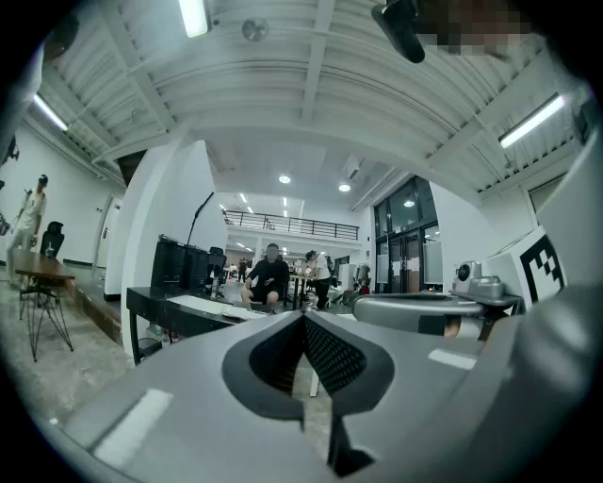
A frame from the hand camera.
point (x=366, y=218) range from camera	7.06 m
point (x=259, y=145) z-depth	5.11 m
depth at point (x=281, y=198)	8.34 m
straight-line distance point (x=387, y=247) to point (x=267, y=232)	5.62 m
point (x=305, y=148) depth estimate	5.09 m
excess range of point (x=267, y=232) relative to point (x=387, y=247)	1.45 m
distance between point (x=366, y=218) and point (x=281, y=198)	5.03 m
